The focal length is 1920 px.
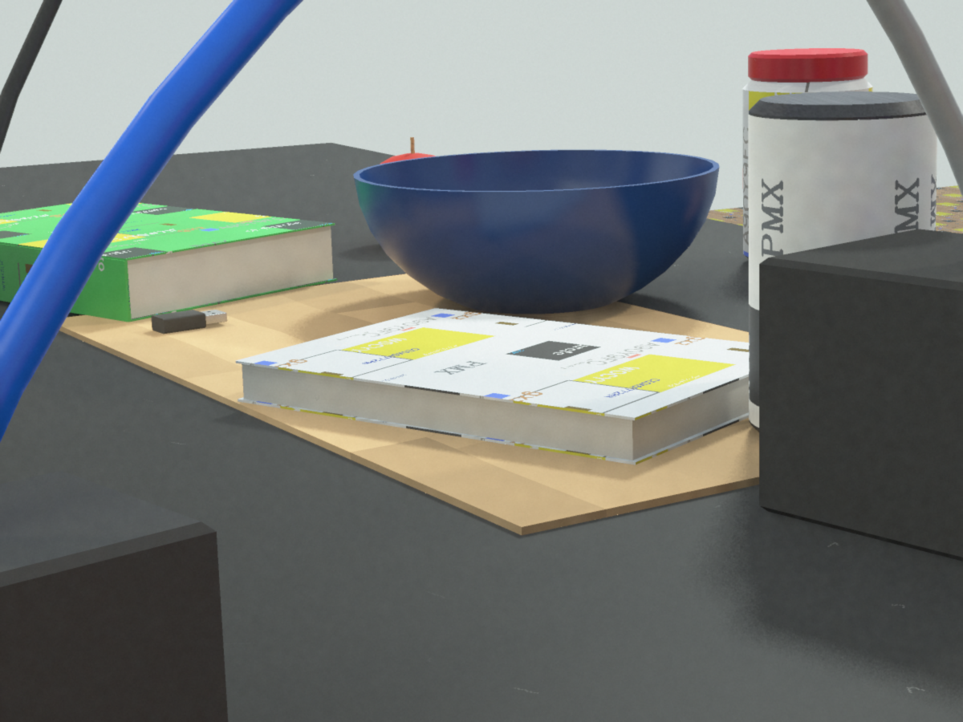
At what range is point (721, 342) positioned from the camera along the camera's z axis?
787 millimetres

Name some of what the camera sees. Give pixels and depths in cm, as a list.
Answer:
- book (514, 382): 72.6 cm

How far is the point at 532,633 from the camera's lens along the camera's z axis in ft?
1.692

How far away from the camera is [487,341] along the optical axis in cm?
80.3

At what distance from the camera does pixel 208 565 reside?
36.8 centimetres

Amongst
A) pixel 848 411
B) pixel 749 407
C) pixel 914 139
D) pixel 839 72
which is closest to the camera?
pixel 848 411

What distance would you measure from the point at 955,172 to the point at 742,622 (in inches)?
6.14

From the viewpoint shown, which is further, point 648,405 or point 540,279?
point 540,279

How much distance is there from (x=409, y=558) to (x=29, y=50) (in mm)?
220

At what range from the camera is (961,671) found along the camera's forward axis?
18.87 inches

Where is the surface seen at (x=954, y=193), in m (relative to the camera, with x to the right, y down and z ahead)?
(1.580, -0.559, 6.408)

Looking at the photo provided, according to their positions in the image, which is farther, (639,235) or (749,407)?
(639,235)

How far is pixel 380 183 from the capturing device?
1013 millimetres

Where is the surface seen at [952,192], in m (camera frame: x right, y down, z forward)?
(1.580, -0.563, 6.429)

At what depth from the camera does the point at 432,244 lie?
3.003 feet

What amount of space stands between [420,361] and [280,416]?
6.0cm

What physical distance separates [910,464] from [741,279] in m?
0.483

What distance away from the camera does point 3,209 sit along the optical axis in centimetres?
144.3
